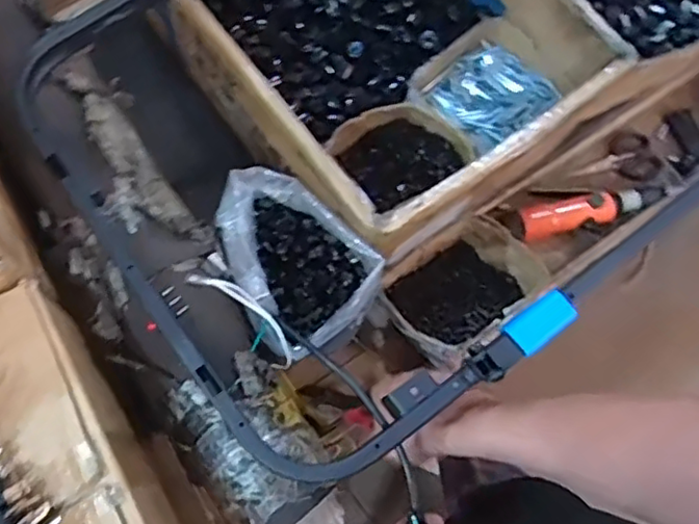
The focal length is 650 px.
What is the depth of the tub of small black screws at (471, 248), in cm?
75.0
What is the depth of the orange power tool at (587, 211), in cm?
82.0
